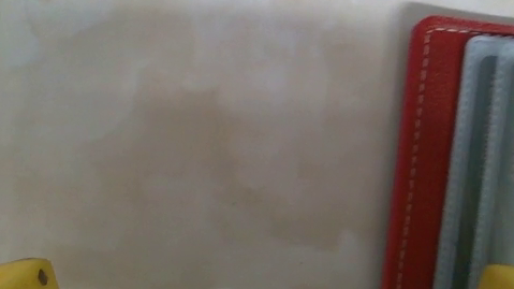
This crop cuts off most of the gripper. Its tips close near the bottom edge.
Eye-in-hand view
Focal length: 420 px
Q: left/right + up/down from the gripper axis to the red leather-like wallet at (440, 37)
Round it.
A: 4 cm right, 5 cm up
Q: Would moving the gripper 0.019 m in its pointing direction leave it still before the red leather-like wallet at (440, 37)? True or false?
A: true
